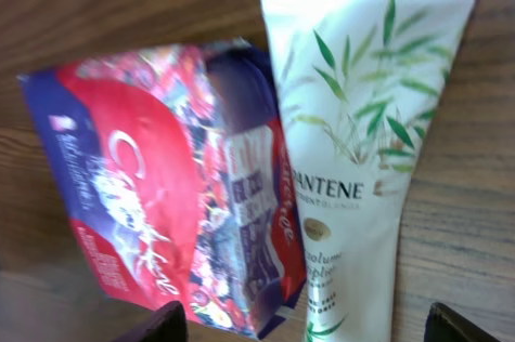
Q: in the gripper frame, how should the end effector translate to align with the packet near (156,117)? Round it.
left by 0.05 m, then up by 0.04 m

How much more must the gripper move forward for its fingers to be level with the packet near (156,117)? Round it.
0.06 m

